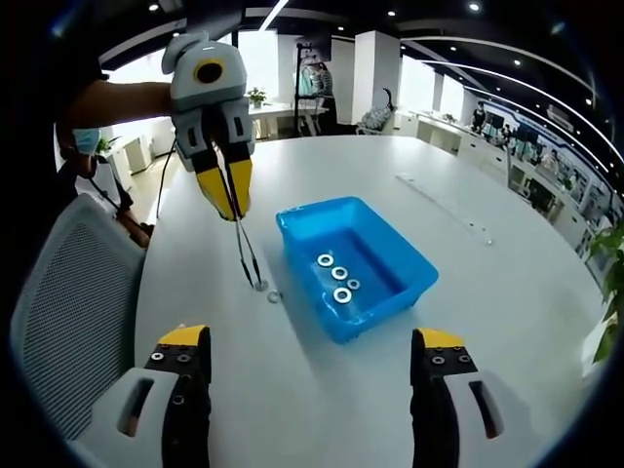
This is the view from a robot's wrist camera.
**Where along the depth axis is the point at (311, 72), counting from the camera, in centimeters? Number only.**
142.3

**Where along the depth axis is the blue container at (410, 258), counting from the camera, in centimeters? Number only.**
21.0

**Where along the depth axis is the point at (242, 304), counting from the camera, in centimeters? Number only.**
20.9

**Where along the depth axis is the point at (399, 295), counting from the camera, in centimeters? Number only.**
16.2

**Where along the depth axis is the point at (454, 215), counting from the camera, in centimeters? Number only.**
36.1

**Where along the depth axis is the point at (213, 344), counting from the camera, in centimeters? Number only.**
16.8

